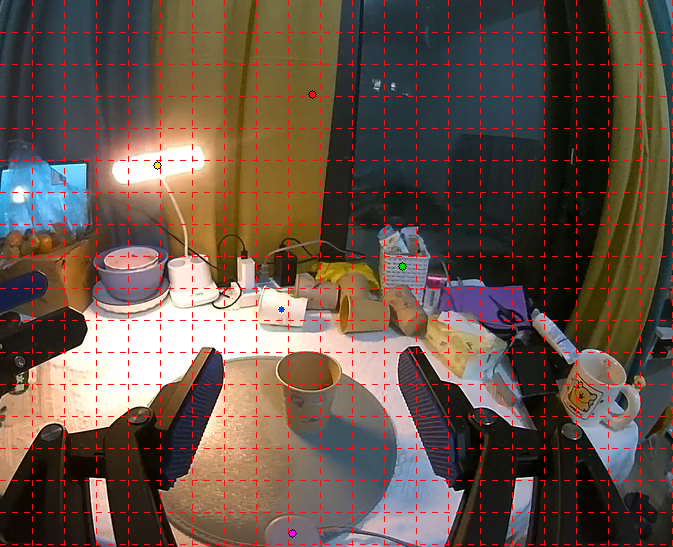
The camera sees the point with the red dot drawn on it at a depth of 22.2 in.
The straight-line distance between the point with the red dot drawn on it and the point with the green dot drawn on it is 15.6 in.
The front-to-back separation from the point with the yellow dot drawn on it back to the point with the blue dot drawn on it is 5.0 in.
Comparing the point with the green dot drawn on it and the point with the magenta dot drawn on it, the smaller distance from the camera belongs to the point with the magenta dot drawn on it.
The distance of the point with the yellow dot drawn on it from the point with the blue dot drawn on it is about 13.0 in.
